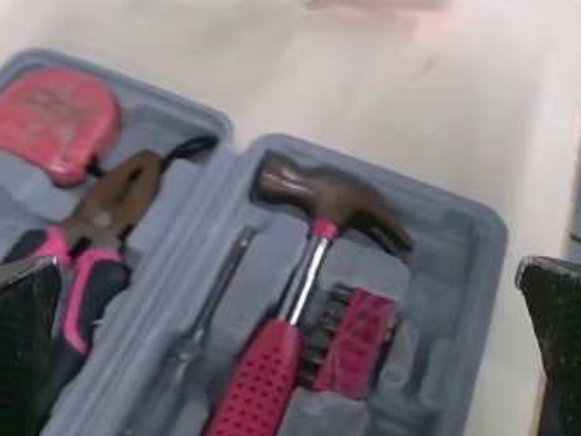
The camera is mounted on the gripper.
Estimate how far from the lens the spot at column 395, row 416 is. Estimated at 25.3 cm.
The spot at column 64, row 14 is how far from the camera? It's about 37.6 cm away.
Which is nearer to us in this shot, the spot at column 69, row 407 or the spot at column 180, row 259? The spot at column 69, row 407, it seems.
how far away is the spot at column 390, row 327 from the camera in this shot Around 26.8 cm.
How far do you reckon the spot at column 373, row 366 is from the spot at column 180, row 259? Close to 8.7 cm.
